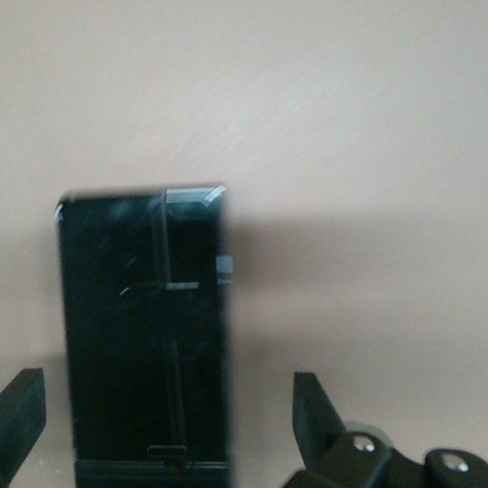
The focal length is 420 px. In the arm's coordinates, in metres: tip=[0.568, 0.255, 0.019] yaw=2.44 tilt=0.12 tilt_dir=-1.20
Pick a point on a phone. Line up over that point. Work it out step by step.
Phone: at (142, 325)
Where the gripper would land: (177, 370)
Offset right in the image: about -0.014 m
Offset up in the image: about 0.018 m
Image right, in the arm's axes = (cos(yaw), sin(yaw)) = (cos(2.44), sin(2.44)) = (-0.764, 0.645)
Image up, in the arm's axes = (-sin(yaw), cos(yaw)) = (-0.645, -0.764)
Move = offset right * image right + offset up * image up = -0.014 * (-0.764, 0.645) + 0.018 * (-0.645, -0.764) = (-0.001, -0.023) m
Goal = tip + move = (0.568, 0.255) + (-0.001, -0.023) = (0.567, 0.232) m
Length of the move = sqrt((-0.001)^2 + (-0.023)^2) = 0.023 m
Already lined up (within 0.02 m)? 0.023 >= 0.02, so no
